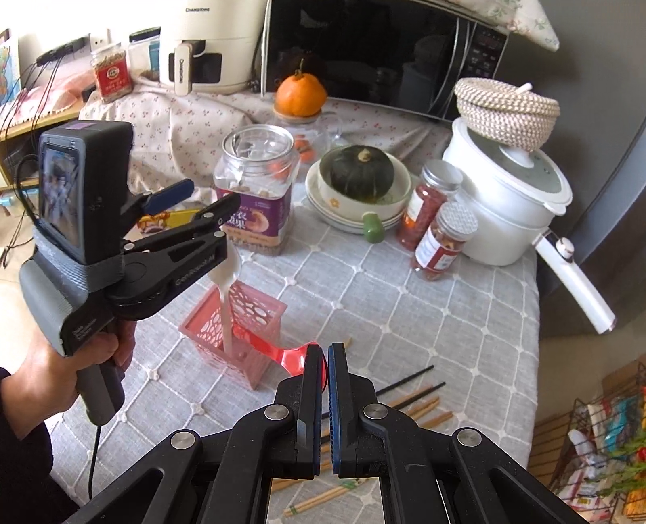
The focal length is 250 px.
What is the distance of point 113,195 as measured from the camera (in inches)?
4.26

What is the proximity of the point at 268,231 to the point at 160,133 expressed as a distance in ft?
1.409

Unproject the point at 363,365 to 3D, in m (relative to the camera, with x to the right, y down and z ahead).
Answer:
(0.049, 0.118, 0.354)

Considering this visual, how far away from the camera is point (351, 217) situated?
0.440 metres

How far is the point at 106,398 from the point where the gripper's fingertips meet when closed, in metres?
0.175

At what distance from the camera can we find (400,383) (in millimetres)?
342

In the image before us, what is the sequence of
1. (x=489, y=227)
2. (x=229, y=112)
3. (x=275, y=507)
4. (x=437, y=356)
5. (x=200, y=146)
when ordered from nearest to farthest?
(x=275, y=507)
(x=437, y=356)
(x=489, y=227)
(x=229, y=112)
(x=200, y=146)

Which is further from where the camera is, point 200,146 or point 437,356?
point 200,146

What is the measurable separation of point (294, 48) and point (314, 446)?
58.6cm

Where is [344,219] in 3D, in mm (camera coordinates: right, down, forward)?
(31, -76, 440)

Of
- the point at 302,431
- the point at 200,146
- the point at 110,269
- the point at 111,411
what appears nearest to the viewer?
the point at 302,431

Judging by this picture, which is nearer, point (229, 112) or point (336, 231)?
point (336, 231)

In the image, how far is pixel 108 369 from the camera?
0.160 meters

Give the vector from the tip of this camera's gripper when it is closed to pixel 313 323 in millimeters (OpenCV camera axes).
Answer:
(-15, 31, 249)

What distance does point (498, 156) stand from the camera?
37.4cm

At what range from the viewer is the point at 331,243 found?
457 mm

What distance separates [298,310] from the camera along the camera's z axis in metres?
0.386

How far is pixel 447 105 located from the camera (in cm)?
51.1

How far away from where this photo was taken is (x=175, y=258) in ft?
0.521

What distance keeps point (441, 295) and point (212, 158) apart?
56.8cm

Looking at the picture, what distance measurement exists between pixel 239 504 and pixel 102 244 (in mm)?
127

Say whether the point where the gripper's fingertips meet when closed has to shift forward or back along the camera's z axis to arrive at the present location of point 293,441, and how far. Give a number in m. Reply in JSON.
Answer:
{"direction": "back", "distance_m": 0.061}

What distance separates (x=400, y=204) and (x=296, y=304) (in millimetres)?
218

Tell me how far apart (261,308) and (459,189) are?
331 millimetres

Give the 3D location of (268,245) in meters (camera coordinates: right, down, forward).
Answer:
(-0.078, -0.035, 0.412)

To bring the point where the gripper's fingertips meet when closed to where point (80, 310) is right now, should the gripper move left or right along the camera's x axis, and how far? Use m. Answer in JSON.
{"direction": "left", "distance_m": 0.115}

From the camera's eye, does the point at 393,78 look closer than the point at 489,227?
No
